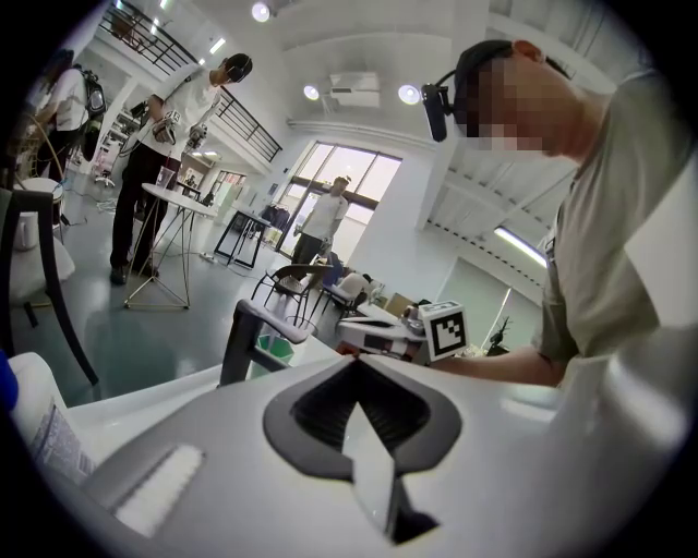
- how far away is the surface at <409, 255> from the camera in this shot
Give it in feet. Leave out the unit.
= 12.8
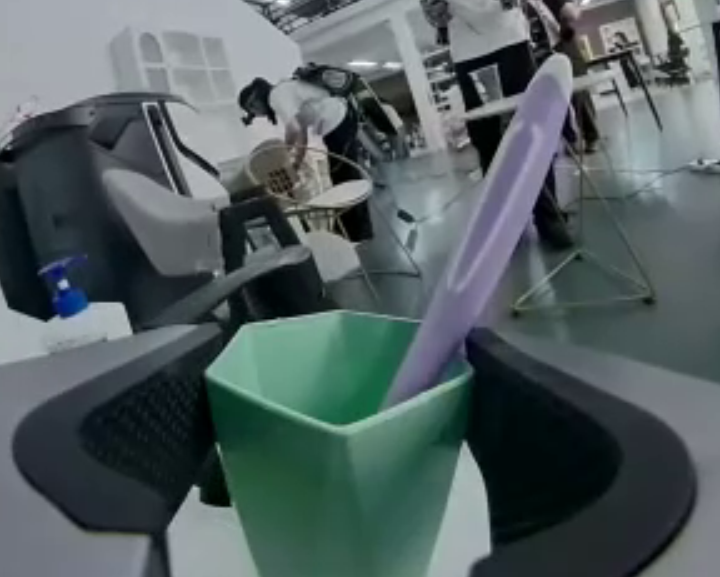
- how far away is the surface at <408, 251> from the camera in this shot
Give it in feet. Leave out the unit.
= 6.8
